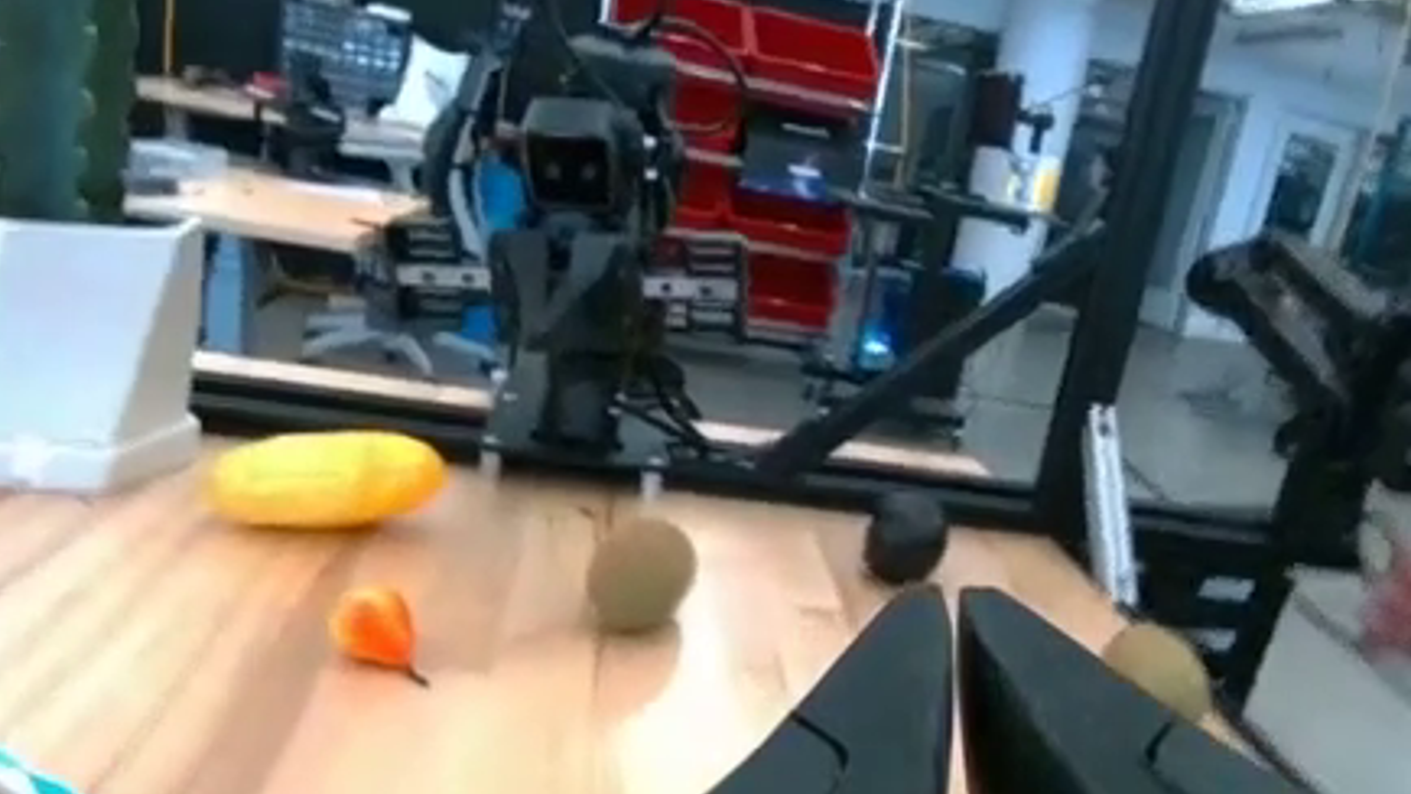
Roughly how far is the yellow-orange oval fruit at pixel column 300, row 479 from the small orange toy fruit at pixel column 372, row 613 in the actual scene?
0.134 m.

Planning a pinch grasp: is the yellow-orange oval fruit at pixel column 300, row 479 narrower than the 0.03 m finger gap? (yes/no)
No.

Work out how far the small orange toy fruit at pixel column 372, row 613 is from the camera's viewpoint.
0.455 m.

